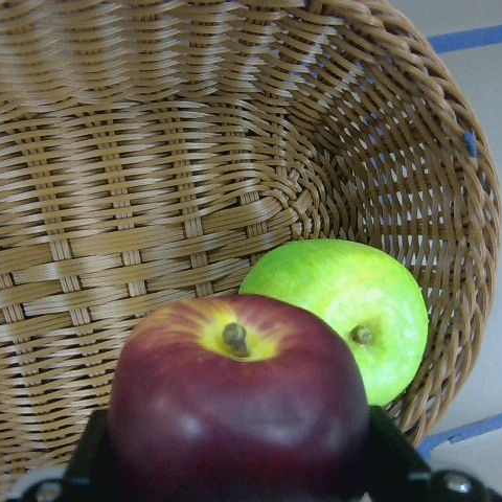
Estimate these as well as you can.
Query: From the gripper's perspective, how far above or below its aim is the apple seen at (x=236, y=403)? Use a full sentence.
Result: To line the gripper up with the apple seen at (x=236, y=403) in its own frame, it must move 2.5 centimetres up.
